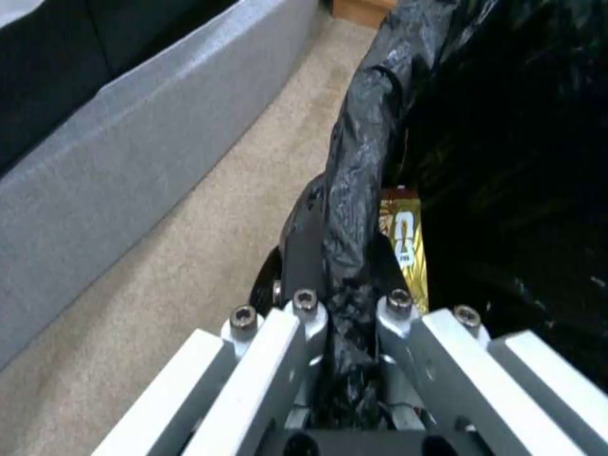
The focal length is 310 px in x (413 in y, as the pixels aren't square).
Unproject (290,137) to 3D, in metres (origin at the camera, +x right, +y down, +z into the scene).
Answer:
(-0.028, -0.142, 0.647)

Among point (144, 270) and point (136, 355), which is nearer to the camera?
point (136, 355)

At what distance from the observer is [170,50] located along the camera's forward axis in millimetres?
434

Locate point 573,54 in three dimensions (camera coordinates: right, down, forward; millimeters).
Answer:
(134, -64, 152)

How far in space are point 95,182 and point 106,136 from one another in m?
0.047

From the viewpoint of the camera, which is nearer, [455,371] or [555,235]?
[455,371]

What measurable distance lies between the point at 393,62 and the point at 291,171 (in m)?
0.481

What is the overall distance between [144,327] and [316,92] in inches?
20.52

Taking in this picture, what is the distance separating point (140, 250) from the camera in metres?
0.491

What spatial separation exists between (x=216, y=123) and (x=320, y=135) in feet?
0.733

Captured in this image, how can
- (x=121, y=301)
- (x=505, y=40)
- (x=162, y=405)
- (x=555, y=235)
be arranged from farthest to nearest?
1. (x=121, y=301)
2. (x=555, y=235)
3. (x=505, y=40)
4. (x=162, y=405)

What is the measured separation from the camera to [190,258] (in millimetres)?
494

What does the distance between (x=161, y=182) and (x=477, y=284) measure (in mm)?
441

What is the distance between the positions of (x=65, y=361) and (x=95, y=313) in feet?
0.184

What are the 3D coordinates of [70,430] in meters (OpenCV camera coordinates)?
(-0.280, 0.183, 0.367)

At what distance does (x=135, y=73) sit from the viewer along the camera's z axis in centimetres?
40.2

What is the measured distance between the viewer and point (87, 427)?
0.370 m

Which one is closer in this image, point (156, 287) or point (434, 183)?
point (434, 183)

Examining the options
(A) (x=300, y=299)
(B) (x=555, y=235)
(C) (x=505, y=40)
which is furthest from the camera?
(B) (x=555, y=235)

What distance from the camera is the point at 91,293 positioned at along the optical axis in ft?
1.475

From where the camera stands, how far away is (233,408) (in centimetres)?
6.5

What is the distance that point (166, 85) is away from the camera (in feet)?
1.373

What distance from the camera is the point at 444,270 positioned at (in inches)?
10.24
